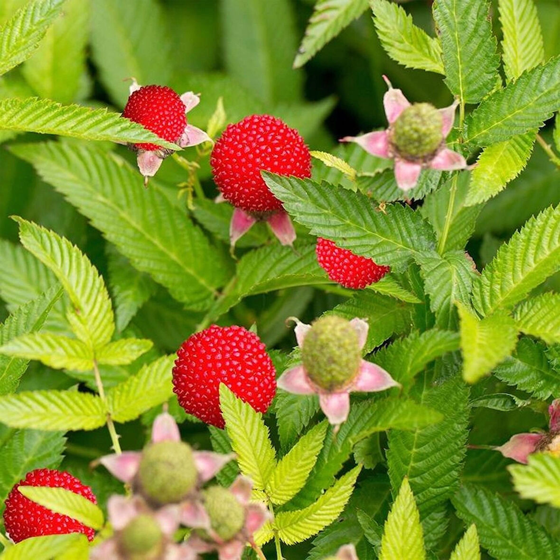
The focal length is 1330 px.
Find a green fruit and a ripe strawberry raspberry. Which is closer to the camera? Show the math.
Green fruit: pixel (331, 352), depth ≈ 26.3 cm
Ripe strawberry raspberry: pixel (247, 168), depth ≈ 31.9 cm
Comparison: 26.3 < 31.9
Closer to the camera: green fruit
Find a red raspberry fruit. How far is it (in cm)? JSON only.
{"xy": [222, 367], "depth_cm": 29.2}
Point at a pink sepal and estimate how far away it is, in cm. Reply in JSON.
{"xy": [372, 143], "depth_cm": 28.1}
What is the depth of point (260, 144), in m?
0.318
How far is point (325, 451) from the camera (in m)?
0.293
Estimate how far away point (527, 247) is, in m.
0.289
